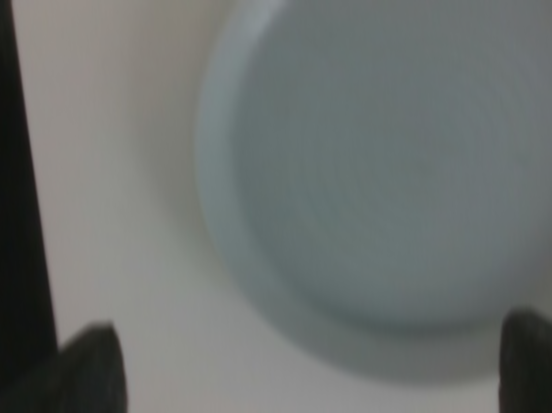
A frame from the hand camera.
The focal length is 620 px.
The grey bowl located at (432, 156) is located 16 centimetres from the end effector's fingertips.
